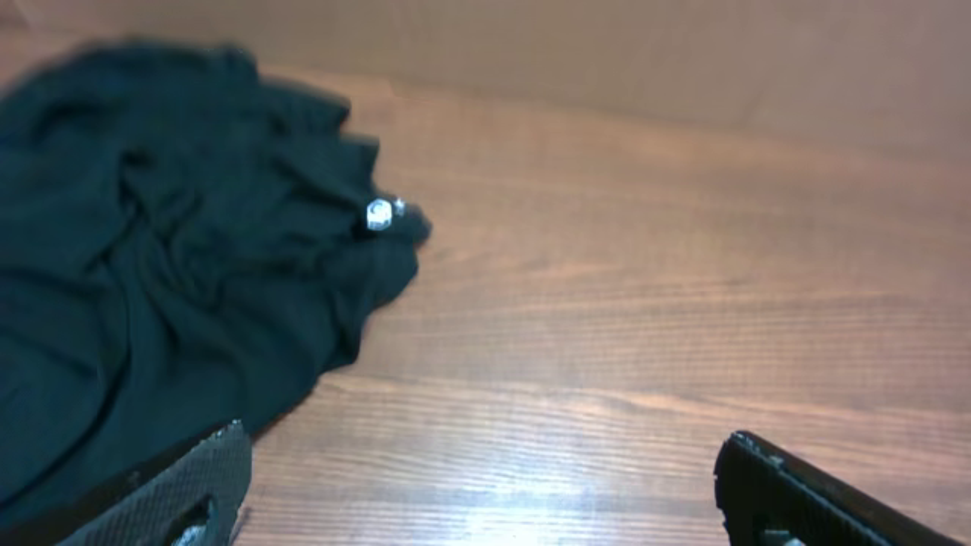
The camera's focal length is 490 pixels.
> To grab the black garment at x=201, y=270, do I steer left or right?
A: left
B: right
A
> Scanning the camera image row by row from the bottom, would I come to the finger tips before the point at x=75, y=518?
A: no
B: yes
A
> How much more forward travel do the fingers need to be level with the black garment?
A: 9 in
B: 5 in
A
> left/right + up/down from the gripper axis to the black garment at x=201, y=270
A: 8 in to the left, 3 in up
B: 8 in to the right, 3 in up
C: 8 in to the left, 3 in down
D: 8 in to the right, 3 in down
C
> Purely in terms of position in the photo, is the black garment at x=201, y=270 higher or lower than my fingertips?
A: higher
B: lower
A
